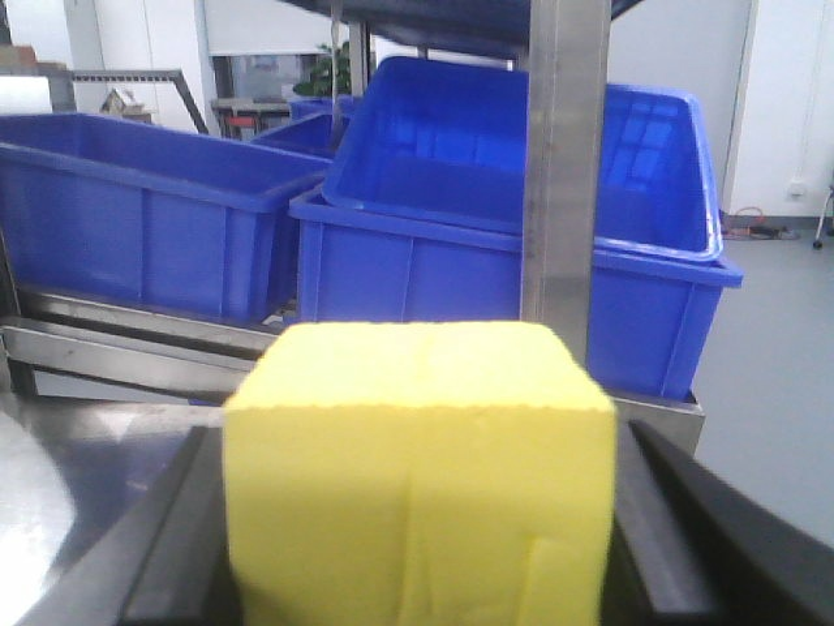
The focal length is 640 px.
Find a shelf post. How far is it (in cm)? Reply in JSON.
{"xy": [567, 157], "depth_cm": 53.3}
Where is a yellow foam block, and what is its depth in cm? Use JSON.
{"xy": [418, 509], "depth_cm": 7.9}
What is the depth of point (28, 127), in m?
0.795
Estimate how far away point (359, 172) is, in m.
0.760
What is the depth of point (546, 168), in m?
0.538
